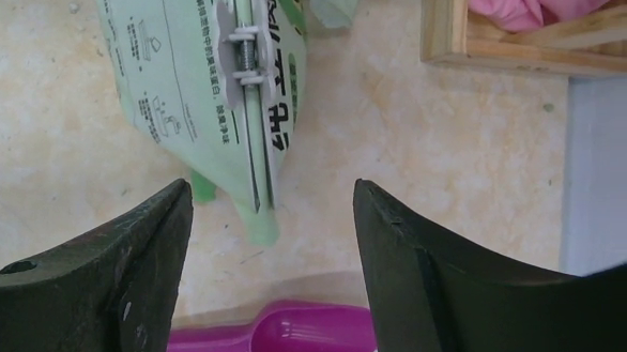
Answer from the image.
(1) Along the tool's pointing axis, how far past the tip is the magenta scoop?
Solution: roughly 26 millimeters
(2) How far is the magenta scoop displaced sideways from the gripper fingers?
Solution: right by 14 millimeters
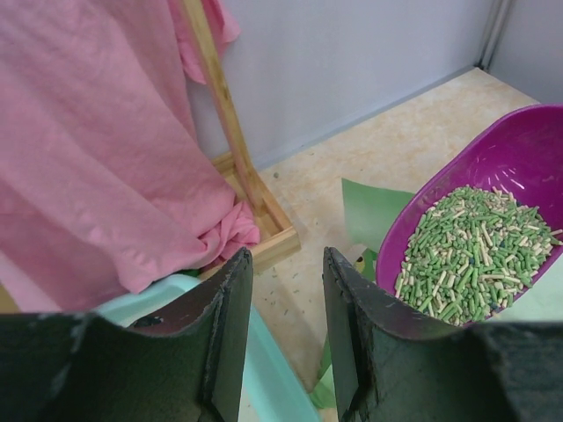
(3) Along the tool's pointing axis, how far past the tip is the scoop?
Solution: roughly 40 millimeters
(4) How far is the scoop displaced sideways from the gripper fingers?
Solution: right by 105 millimeters
